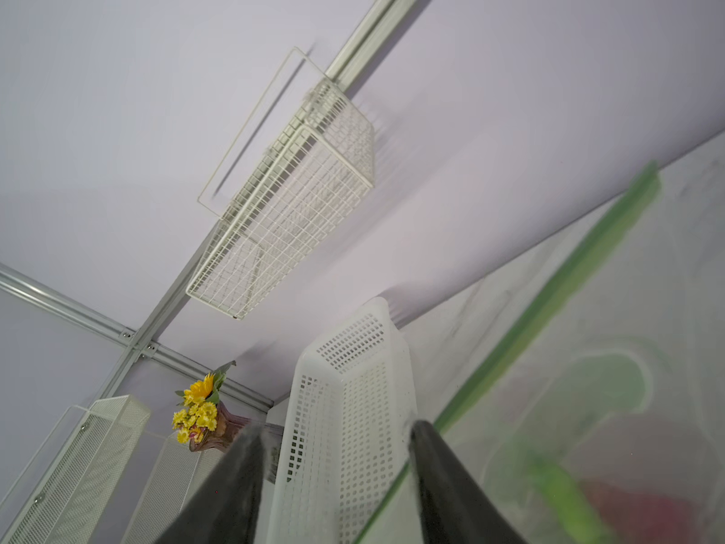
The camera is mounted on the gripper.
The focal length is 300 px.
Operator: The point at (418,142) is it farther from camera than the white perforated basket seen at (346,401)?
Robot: no
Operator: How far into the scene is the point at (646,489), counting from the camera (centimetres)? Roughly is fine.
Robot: 30 centimetres
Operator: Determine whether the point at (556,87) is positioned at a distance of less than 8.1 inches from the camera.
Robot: no
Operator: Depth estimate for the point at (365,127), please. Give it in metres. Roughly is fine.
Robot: 0.37 metres
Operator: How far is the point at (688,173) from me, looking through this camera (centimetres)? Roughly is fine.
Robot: 41 centimetres
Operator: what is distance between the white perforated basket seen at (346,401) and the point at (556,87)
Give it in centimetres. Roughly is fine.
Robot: 59 centimetres
